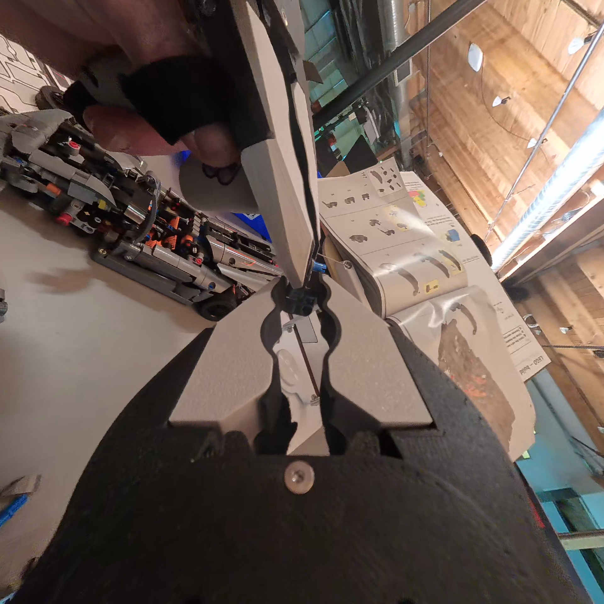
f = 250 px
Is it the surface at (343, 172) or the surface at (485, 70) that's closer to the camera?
the surface at (343, 172)
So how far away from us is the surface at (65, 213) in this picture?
20.8 cm
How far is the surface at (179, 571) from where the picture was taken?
3.8 cm
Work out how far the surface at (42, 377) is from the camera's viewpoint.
16.7 cm
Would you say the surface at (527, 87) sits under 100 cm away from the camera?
no
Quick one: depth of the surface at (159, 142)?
12.4 cm
